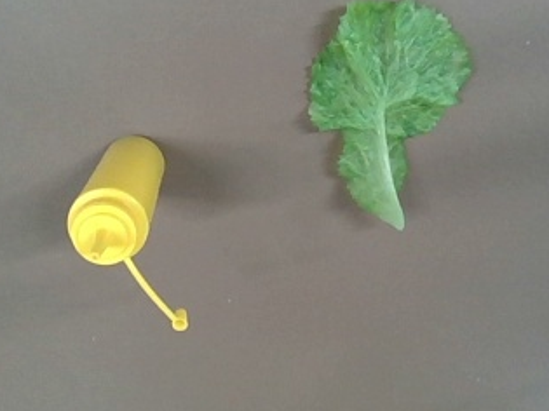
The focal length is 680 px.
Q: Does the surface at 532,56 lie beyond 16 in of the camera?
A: yes
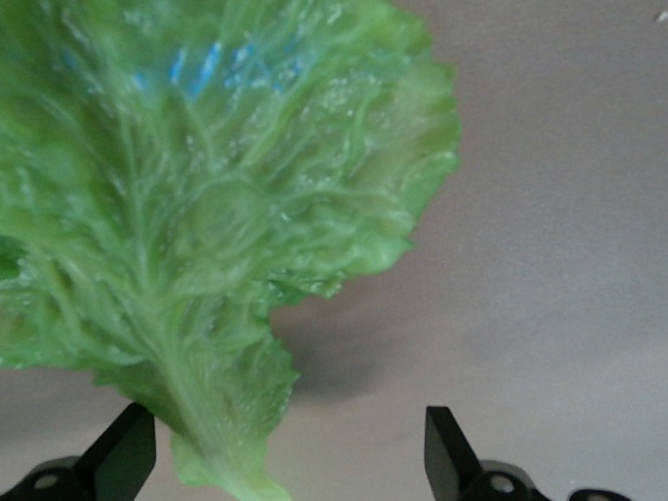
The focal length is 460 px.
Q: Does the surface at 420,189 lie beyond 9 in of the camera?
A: no
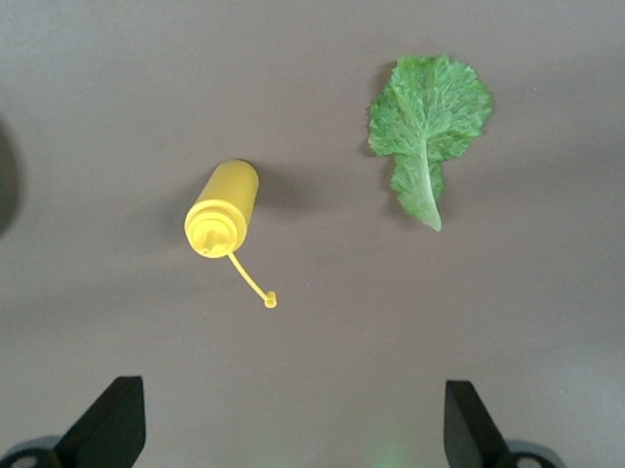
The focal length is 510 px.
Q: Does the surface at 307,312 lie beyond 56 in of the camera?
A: no
